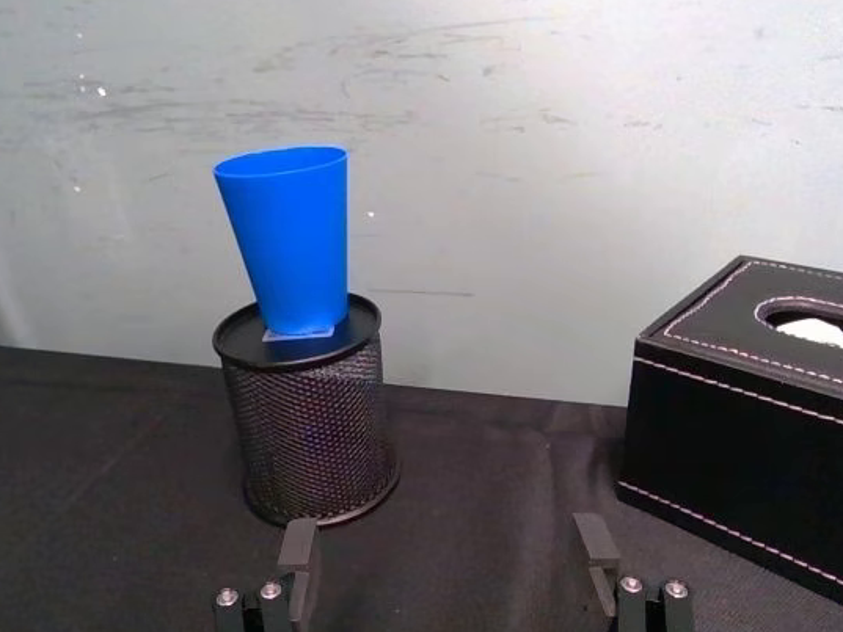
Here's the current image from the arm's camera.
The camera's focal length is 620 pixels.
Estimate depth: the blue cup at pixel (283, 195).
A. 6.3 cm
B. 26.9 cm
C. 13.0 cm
B. 26.9 cm
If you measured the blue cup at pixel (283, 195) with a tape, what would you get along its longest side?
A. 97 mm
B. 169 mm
A. 97 mm
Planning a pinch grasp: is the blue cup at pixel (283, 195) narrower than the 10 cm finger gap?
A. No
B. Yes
B. Yes
